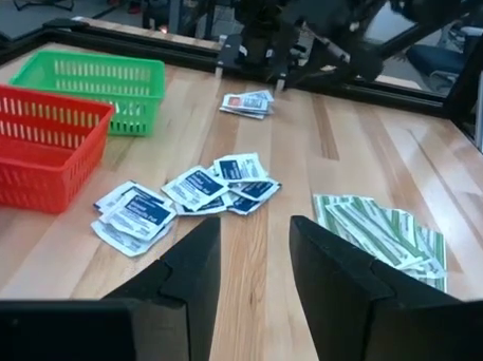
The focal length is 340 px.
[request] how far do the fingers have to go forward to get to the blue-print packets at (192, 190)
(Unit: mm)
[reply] 206mm
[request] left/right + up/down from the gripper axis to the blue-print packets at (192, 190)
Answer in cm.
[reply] Left: 4.3cm, down: 7.1cm
